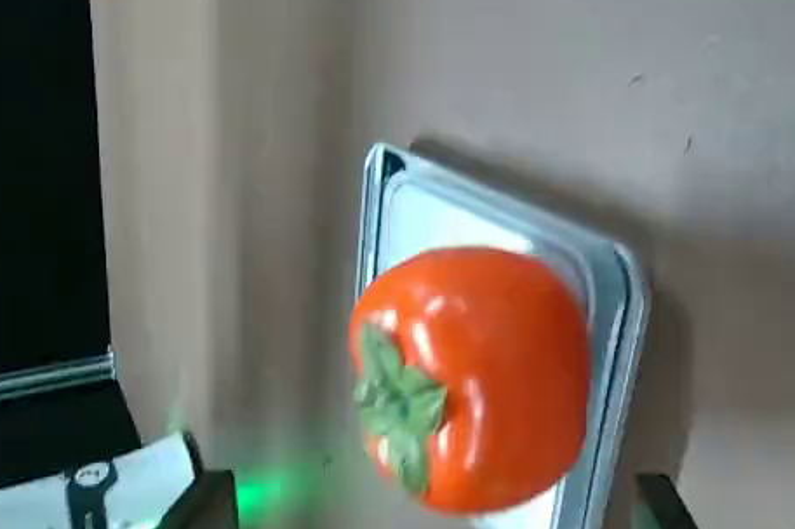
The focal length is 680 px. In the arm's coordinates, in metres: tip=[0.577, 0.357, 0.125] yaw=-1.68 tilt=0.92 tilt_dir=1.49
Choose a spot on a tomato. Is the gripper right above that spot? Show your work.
Tomato: pixel (474, 380)
Where the gripper would land: (736, 371)
Error right in the image ≈ -0.023 m
Error up in the image ≈ 0.012 m
Image right, in the arm's axes = (cos(yaw), sin(yaw)) = (cos(-1.68), sin(-1.68)) = (-0.109, -0.994)
Image up, in the arm's axes = (-sin(yaw), cos(yaw)) = (0.994, -0.109)
Move = error right × image right + error up × image up = -0.023 × (-0.109, -0.994) + 0.012 × (0.994, -0.109) = (0.014, 0.022) m
Goal = tip + move = (0.577, 0.357) + (0.014, 0.022) = (0.591, 0.379) m
Length of the move = √(0.014² + 0.022²) = 0.026 m
Lined up (within 0.02 m)? 0.026 ≥ 0.02, so no
